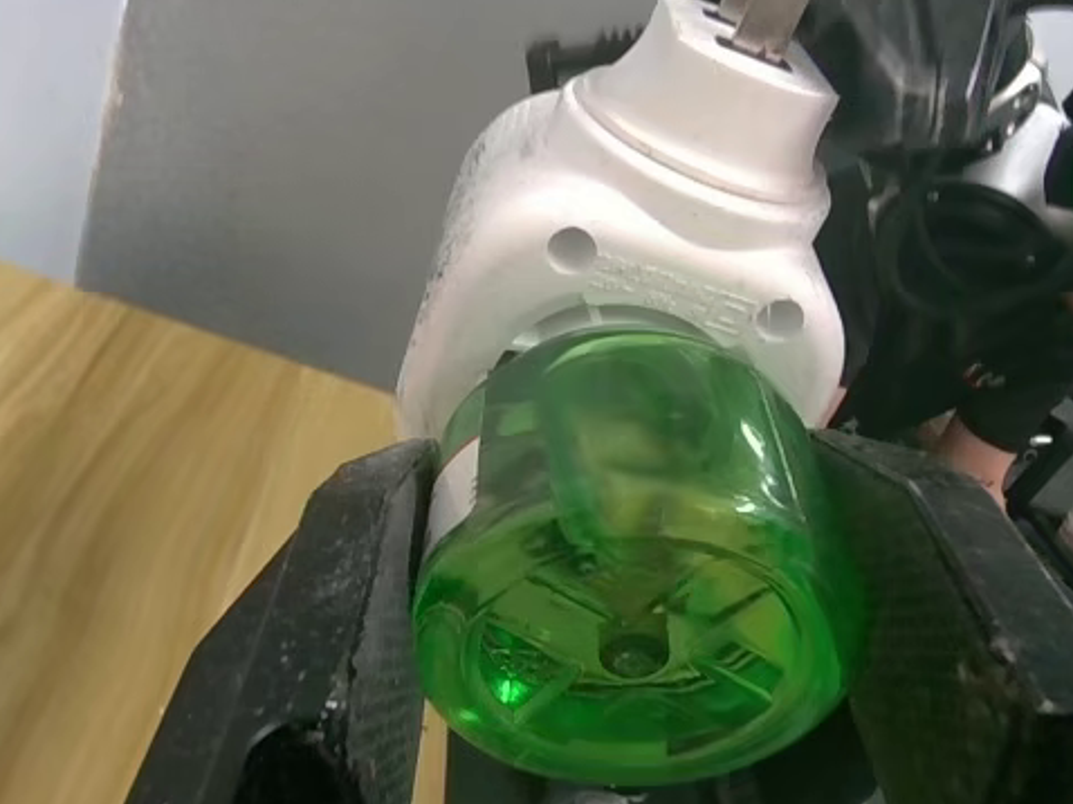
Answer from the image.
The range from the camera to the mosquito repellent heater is 9.8 cm.
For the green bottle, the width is 3.7 cm.
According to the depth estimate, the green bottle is 7.6 cm from the camera.
